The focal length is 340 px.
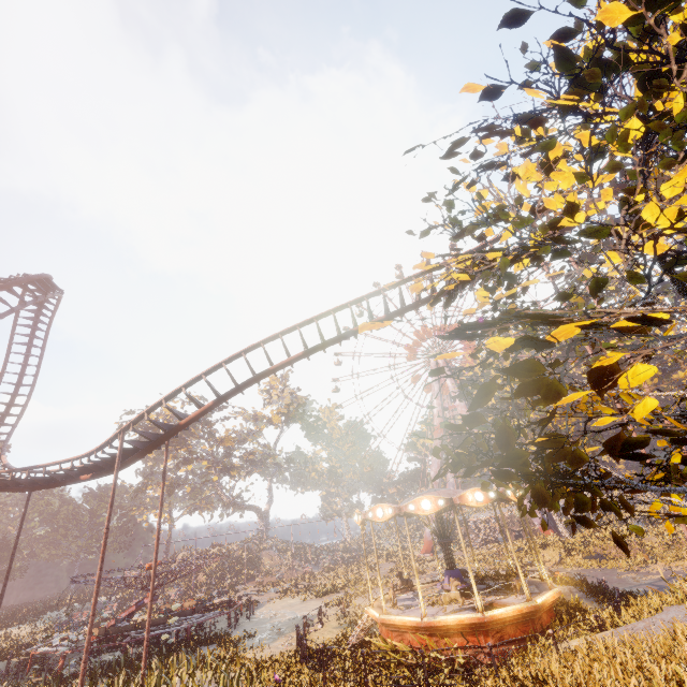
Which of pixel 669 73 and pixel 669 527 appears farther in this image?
pixel 669 527

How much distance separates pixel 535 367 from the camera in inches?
84.2

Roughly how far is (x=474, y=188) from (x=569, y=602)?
17.5 metres

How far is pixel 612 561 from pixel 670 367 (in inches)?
937

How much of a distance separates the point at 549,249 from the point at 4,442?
35893mm

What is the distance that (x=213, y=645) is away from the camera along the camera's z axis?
1845 cm

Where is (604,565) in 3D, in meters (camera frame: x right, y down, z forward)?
(18.61, 15.78, 24.45)

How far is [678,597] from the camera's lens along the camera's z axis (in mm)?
12773

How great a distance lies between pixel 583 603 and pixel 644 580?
10.8 meters

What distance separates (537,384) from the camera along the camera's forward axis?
2082 millimetres

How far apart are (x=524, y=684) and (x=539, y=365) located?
8953mm

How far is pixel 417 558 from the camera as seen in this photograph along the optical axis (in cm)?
3997

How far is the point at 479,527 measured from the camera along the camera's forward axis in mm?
47125

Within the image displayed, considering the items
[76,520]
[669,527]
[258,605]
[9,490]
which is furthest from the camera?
[76,520]

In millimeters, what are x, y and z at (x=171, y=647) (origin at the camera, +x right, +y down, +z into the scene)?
(-9302, 16431, 18547)

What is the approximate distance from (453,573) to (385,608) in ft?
10.6

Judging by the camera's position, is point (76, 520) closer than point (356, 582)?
No

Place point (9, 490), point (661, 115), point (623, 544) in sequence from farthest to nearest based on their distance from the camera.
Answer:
point (9, 490), point (661, 115), point (623, 544)

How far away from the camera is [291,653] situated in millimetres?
15266

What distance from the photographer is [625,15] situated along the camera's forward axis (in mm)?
2279

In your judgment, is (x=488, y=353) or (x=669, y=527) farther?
(x=669, y=527)

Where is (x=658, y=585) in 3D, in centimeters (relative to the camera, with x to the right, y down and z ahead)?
(1691, 1299, 1844)

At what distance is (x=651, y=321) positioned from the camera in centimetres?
136
